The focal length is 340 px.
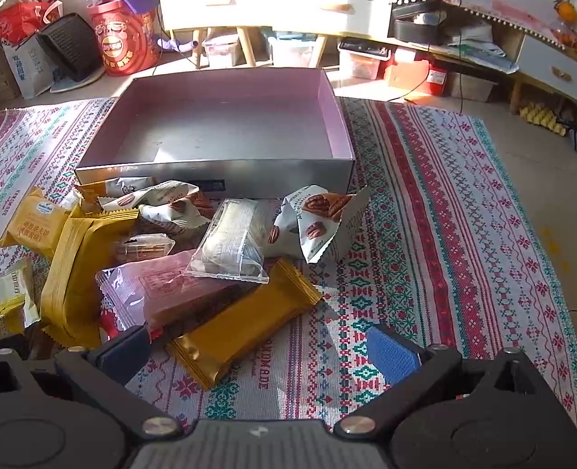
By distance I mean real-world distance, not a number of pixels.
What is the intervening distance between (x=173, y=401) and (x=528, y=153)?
1334 millimetres

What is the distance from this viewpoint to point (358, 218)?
0.822ft

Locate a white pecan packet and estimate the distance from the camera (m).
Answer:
[317,223], 0.228 m

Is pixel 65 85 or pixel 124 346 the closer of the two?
pixel 124 346

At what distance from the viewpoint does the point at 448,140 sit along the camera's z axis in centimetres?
39.2

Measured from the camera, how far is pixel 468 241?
0.937 feet

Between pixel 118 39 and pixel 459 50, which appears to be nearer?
pixel 459 50

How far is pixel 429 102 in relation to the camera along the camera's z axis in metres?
1.088

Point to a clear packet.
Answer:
(232,241)

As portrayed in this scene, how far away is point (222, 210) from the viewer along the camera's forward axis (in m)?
0.245

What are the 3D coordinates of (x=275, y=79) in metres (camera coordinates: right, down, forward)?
(-0.013, -0.194, 0.390)

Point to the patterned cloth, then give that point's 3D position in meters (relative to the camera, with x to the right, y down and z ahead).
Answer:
(441, 223), at (0.147, -0.012, 0.298)

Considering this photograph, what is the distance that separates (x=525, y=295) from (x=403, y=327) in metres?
0.137

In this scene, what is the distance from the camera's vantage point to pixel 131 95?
368 millimetres

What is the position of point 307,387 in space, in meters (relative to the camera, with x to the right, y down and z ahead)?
(0.014, 0.097, 0.199)

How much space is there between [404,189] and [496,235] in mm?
109

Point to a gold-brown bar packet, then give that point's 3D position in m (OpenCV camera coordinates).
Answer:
(243, 327), at (-0.029, 0.060, 0.211)

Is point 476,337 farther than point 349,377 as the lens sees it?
Yes

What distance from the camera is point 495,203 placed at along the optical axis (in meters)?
0.323

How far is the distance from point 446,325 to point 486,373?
177mm

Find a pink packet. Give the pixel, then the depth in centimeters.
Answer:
[166, 290], 18.3 centimeters

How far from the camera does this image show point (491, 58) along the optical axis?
93.2cm
